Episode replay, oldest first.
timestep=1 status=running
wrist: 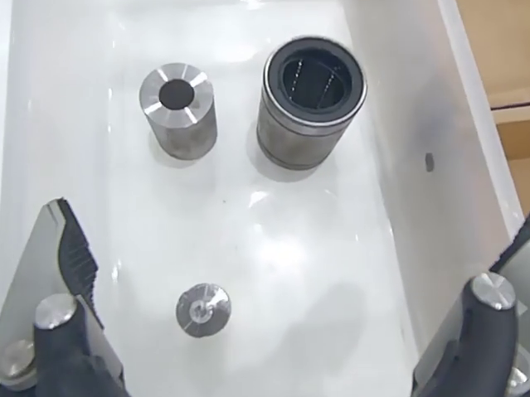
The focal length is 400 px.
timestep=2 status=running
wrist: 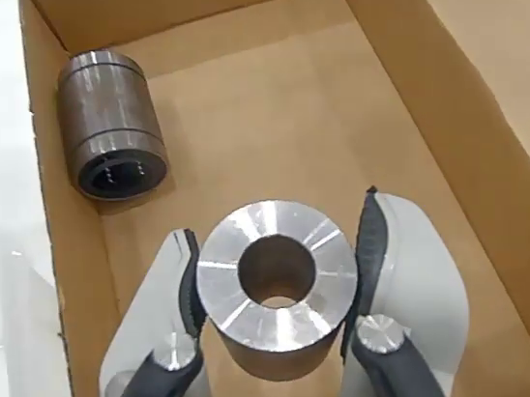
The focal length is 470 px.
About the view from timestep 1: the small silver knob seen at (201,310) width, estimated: 26 mm
